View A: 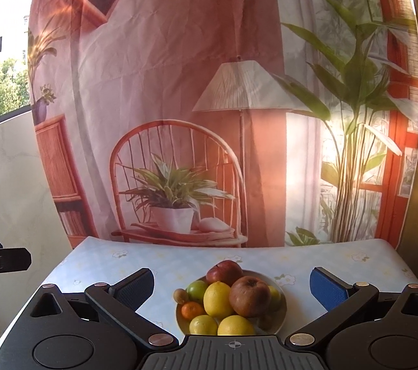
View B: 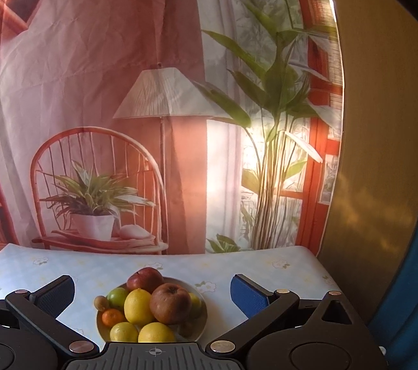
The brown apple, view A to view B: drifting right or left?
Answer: left
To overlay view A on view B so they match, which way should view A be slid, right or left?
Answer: left
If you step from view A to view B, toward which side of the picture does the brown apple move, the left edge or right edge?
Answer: left edge
